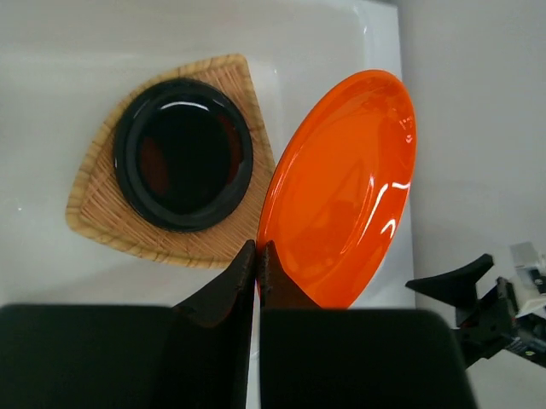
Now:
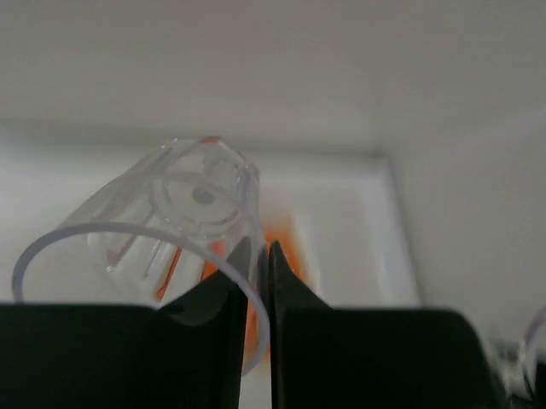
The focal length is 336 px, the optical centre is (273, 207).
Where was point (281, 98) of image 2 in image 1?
out of view
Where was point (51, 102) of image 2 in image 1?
out of view
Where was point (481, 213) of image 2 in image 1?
[519, 72]
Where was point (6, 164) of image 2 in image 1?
out of view
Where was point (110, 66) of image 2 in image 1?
out of view
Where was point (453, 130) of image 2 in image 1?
out of view
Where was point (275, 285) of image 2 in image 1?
on the gripper
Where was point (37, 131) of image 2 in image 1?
out of view
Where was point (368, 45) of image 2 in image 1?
out of view
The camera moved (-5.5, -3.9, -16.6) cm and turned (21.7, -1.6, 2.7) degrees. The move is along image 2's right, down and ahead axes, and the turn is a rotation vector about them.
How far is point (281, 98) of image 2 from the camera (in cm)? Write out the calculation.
Match in image 1: out of view, so can't triangulate
Estimated depth: about 38.9 cm
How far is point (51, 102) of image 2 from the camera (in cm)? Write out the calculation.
Match in image 1: out of view, so can't triangulate
Estimated depth: about 30.8 cm
